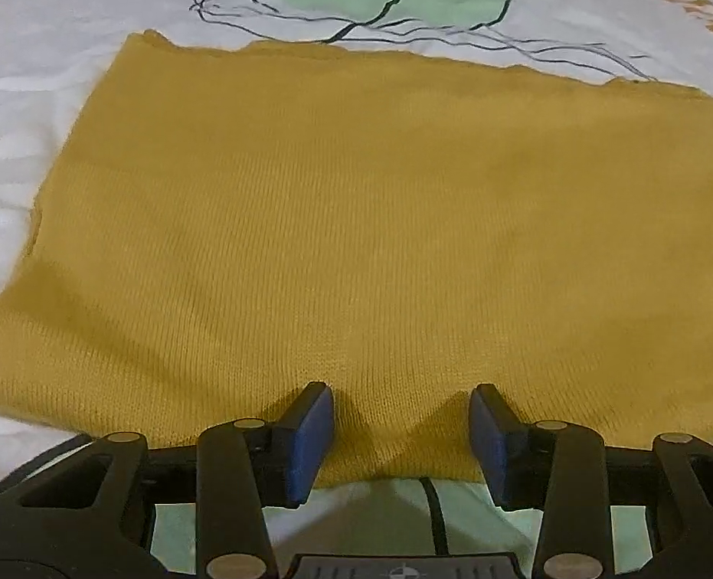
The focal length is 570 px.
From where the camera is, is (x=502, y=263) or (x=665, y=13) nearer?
(x=502, y=263)

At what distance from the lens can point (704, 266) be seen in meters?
0.193

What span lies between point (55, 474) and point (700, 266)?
218mm

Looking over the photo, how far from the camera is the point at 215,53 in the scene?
0.278 metres

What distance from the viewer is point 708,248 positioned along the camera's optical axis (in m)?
0.201

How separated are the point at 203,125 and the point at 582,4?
0.403m

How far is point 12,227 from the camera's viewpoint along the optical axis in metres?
0.184

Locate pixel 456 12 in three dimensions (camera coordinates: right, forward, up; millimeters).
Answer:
(74, 396, 212)

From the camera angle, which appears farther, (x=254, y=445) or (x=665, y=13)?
(x=665, y=13)

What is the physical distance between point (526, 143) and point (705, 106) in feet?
0.518

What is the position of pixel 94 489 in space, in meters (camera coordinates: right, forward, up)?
(-0.044, 0.084, -0.033)

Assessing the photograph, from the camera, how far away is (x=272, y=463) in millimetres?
98

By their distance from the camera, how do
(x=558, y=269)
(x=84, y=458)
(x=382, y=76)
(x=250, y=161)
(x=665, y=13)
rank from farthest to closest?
1. (x=665, y=13)
2. (x=382, y=76)
3. (x=250, y=161)
4. (x=558, y=269)
5. (x=84, y=458)

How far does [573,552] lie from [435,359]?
9.5 cm

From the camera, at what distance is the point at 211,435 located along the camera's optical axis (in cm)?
9.8

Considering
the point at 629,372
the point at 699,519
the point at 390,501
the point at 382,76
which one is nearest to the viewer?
the point at 699,519

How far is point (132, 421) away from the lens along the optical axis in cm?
13.2

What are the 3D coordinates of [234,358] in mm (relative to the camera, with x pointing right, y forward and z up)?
(-33, 151, -19)

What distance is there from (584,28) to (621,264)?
0.298 m

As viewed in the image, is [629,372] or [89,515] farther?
[629,372]

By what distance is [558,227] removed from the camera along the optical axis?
202 mm

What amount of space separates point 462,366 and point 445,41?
0.866ft

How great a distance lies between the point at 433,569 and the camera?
0.063m
